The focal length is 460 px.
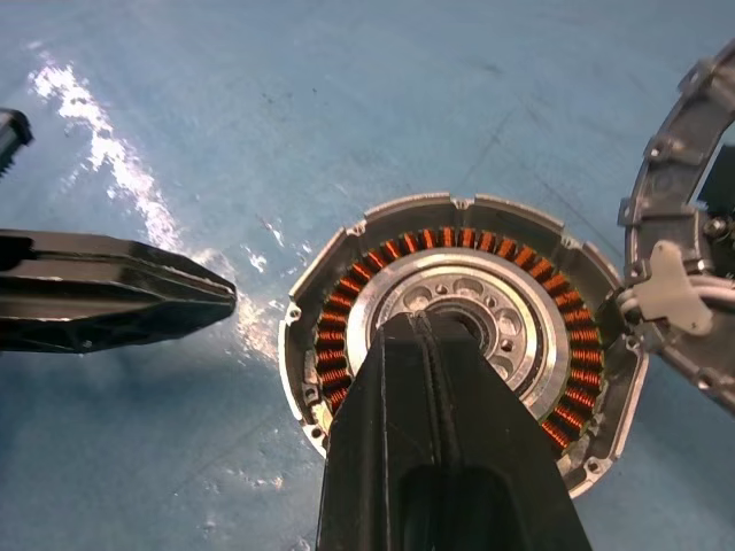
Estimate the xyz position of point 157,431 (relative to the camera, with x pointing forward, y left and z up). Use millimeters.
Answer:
(153, 70, -52)

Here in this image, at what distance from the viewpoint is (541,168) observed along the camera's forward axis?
0.697 feet

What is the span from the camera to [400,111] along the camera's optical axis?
238 mm

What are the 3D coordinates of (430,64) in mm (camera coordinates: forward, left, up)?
(255, -38, 120)

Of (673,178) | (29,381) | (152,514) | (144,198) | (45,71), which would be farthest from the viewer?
(45,71)

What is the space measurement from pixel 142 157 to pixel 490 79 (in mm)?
190

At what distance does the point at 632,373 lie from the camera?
0.114m

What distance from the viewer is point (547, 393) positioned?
0.118 meters

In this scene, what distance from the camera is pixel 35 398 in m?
0.162

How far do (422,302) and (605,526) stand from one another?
0.263ft

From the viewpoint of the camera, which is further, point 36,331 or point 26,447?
point 26,447

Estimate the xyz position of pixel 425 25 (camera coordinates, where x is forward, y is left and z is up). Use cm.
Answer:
(27.4, -3.8, 15.2)

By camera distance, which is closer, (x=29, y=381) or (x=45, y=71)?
(x=29, y=381)

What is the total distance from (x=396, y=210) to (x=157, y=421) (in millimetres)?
108

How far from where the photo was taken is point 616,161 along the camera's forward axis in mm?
211

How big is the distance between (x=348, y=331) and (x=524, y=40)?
0.733ft

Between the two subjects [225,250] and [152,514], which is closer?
[152,514]

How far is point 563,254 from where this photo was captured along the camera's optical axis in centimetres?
13.6

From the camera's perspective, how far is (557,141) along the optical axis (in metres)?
0.222

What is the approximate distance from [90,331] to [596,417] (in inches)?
5.28

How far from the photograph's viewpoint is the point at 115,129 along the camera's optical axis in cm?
24.5

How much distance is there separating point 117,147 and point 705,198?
25.1 centimetres

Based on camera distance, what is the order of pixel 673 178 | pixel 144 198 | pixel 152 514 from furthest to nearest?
pixel 144 198
pixel 152 514
pixel 673 178
